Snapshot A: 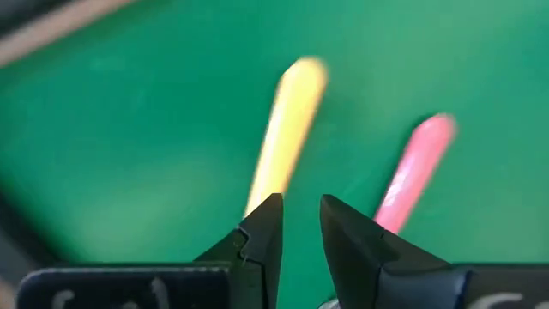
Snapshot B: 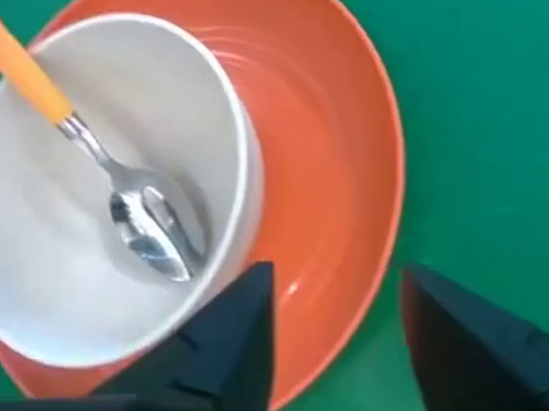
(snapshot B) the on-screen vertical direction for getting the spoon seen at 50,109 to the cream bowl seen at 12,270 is down
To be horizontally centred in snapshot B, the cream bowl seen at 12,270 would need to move right.
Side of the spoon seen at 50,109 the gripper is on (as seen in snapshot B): right
